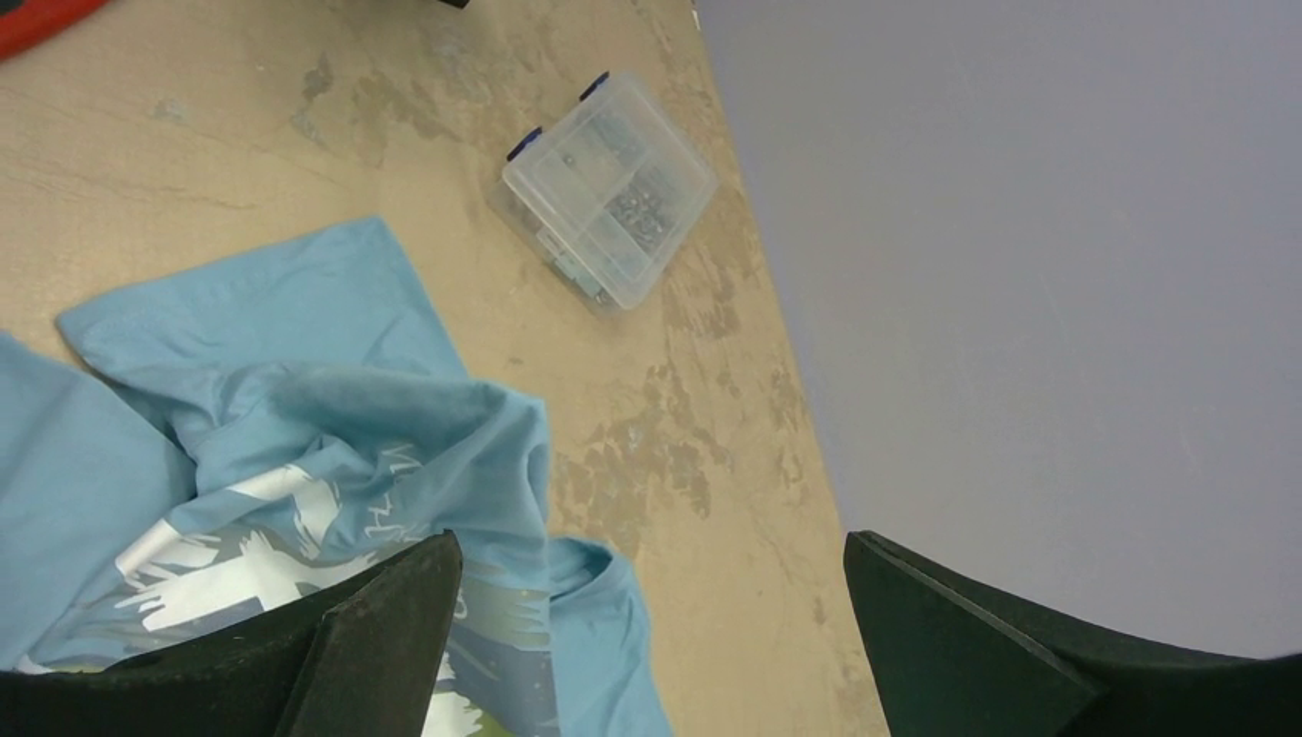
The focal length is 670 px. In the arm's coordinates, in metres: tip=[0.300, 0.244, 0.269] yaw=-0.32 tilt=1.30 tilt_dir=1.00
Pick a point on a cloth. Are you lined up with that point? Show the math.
Cloth: at (295, 441)
Going straight down, the gripper lands at: (296, 634)
Error right in the image ≈ -0.028 m
Error up in the image ≈ 0.080 m
Image right, in the arm's axes = (cos(yaw), sin(yaw)) = (cos(-0.32), sin(-0.32)) = (0.949, -0.315)
Image up, in the arm's axes = (-sin(yaw), cos(yaw)) = (0.315, 0.949)
Move = error right × image right + error up × image up = -0.028 × (0.949, -0.315) + 0.080 × (0.315, 0.949) = (-0.001, 0.085) m
Target = tip + move = (0.300, 0.244) + (-0.001, 0.085) = (0.299, 0.329) m
Distance to move = √((-0.001)² + 0.085²) = 0.085 m
Lined up (within 0.02 m)? 0.085 ≥ 0.02, so no
